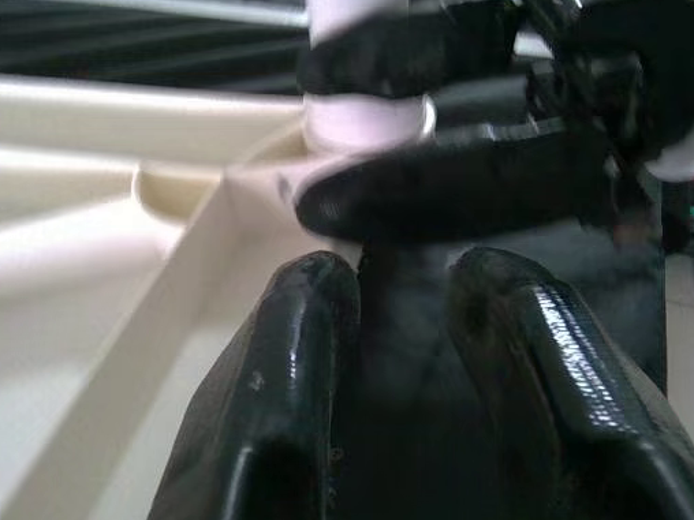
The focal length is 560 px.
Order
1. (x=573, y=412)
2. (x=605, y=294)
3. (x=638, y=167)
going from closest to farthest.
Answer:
(x=573, y=412) → (x=638, y=167) → (x=605, y=294)

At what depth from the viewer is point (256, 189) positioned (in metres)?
0.190

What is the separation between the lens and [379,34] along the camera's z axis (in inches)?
6.26

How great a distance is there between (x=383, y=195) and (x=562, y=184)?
4.6 cm

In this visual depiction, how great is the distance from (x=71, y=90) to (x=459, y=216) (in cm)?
18.0

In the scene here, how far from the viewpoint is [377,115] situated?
17.6 cm

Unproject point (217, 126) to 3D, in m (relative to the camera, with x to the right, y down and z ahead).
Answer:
(-0.050, -0.052, 0.216)

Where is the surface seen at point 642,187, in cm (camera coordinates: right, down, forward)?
(7.8, -1.9, 14.4)

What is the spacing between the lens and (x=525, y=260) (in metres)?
0.082

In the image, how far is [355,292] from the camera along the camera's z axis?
0.330 ft

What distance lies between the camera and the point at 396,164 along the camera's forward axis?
5.42 inches

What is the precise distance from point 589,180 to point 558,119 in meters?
0.018

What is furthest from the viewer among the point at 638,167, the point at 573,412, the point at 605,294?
the point at 605,294

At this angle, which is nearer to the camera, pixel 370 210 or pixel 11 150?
pixel 370 210

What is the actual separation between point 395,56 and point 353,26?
0.051 ft

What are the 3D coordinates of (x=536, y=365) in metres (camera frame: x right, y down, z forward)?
(0.022, 0.012, 0.064)

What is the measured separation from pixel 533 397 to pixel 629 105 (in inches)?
3.92

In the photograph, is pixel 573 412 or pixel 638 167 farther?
pixel 638 167

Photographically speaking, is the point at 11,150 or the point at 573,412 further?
the point at 11,150

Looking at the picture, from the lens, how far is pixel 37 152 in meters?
0.215

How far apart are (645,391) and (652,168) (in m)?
0.106

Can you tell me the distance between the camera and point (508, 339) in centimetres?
7.0

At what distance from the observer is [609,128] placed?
5.32 inches
